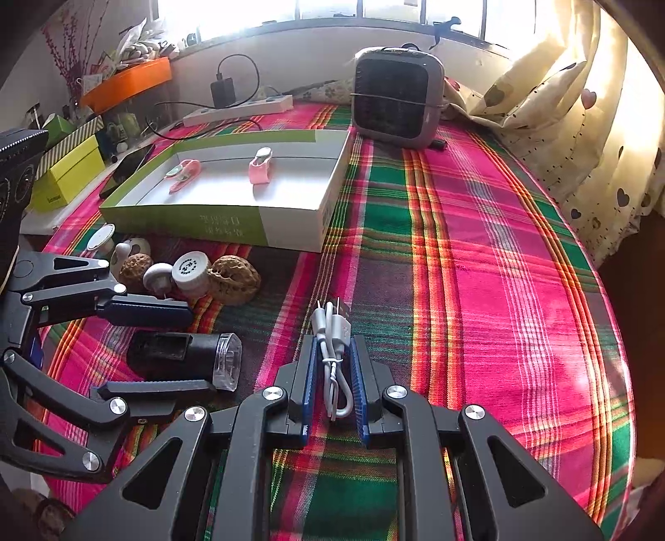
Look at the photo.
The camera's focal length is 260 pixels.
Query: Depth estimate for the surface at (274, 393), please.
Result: 79 millimetres
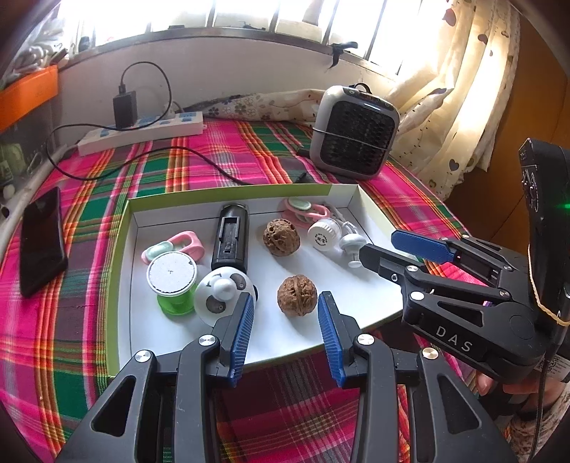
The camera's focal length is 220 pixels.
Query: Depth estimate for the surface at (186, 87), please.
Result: 354 millimetres
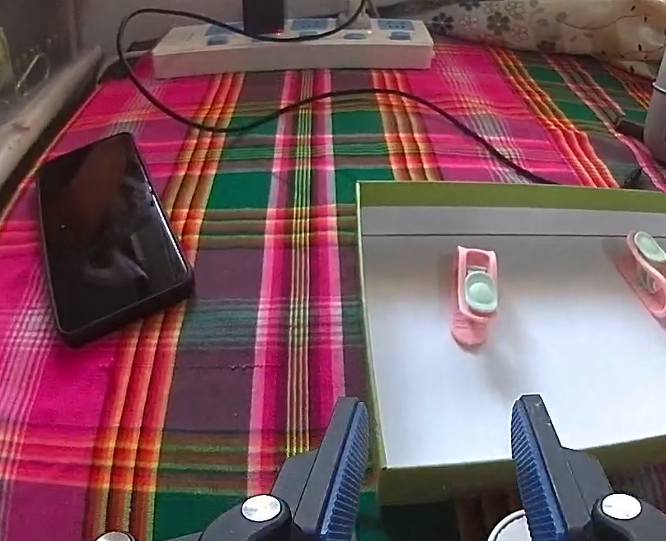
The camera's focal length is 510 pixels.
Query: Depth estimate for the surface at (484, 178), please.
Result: 302 millimetres
